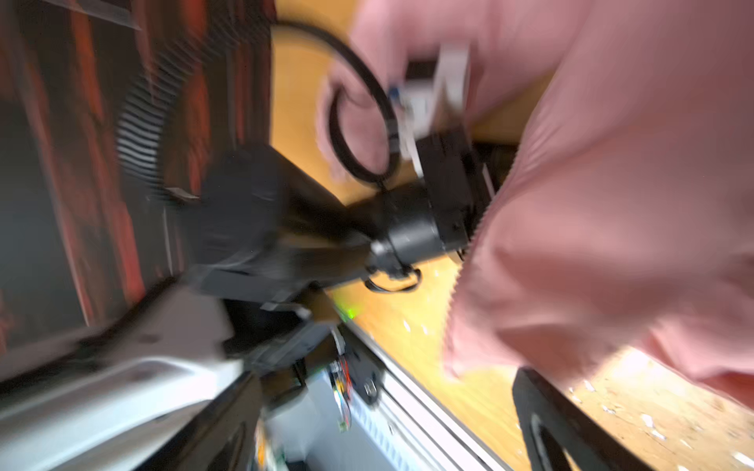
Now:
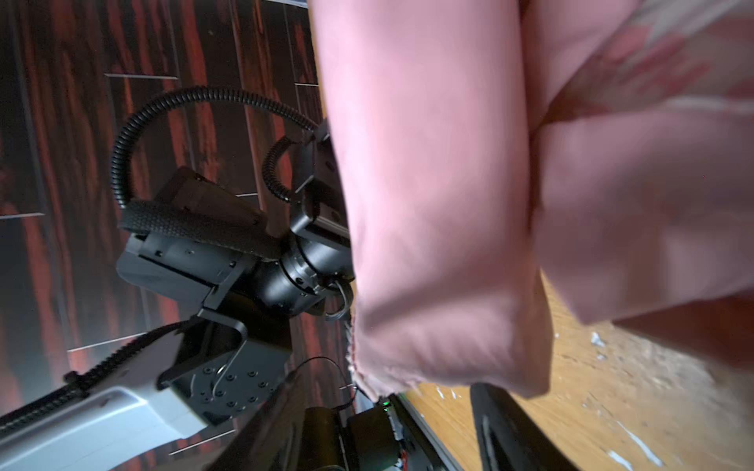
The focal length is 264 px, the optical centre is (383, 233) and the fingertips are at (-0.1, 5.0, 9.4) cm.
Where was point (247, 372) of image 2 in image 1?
[304, 343]
